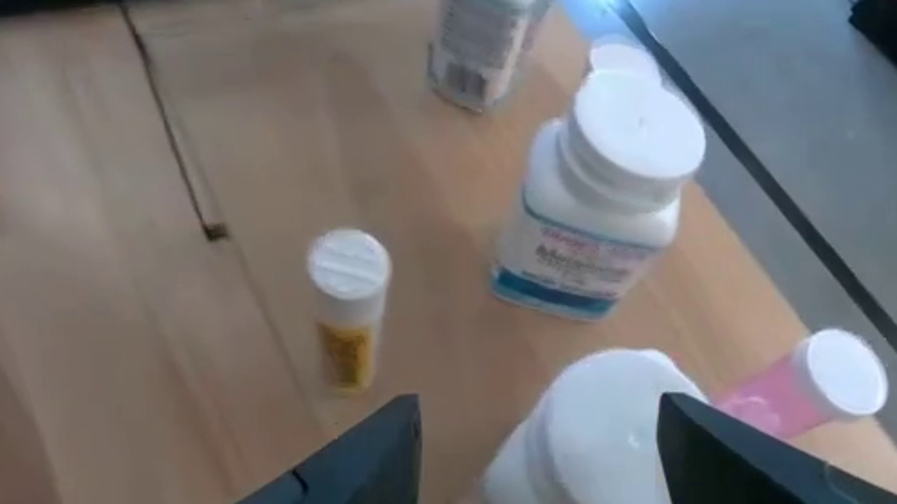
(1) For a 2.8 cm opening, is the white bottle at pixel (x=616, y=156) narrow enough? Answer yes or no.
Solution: no
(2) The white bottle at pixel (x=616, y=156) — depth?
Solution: Seen from the camera, the white bottle at pixel (x=616, y=156) lies at a depth of 15.0 cm.
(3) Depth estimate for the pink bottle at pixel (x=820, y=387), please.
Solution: The depth of the pink bottle at pixel (x=820, y=387) is 16.2 cm.
